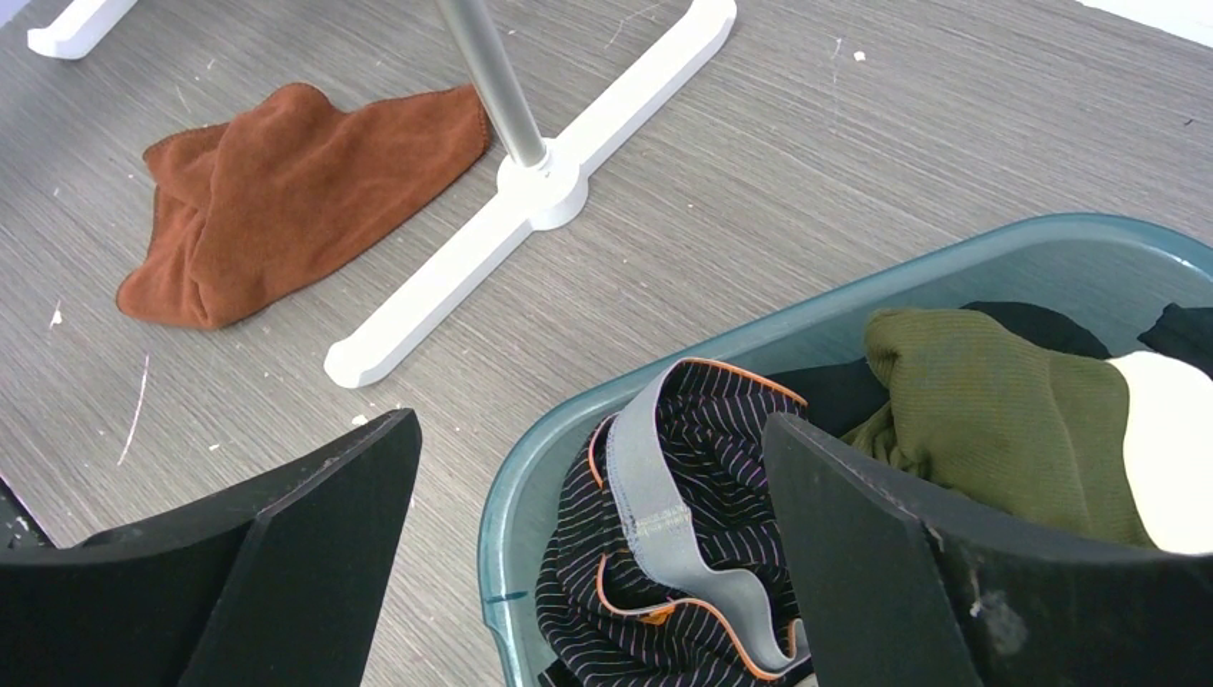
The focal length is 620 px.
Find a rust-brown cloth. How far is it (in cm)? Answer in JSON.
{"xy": [288, 185], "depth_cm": 41.8}
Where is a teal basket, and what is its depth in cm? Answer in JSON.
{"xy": [1100, 268], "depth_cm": 28.4}
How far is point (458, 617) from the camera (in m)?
0.355
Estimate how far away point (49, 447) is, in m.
0.436
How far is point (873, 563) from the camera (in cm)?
9.2
